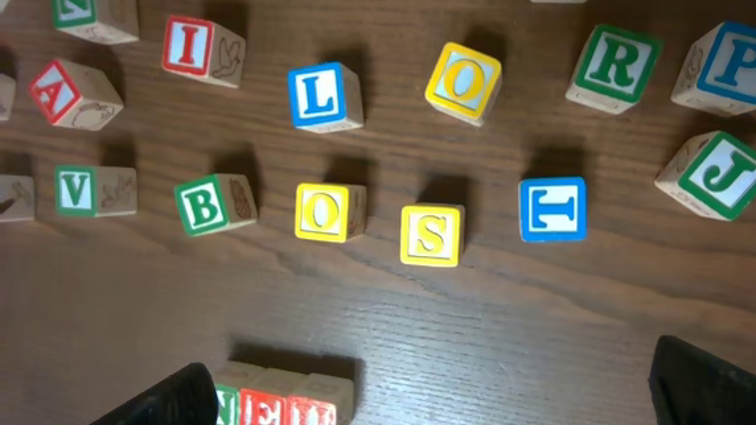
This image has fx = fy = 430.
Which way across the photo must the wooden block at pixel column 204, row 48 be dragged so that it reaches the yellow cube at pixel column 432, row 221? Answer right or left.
right
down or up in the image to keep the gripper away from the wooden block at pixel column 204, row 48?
down
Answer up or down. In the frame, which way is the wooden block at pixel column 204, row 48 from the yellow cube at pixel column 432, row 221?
up
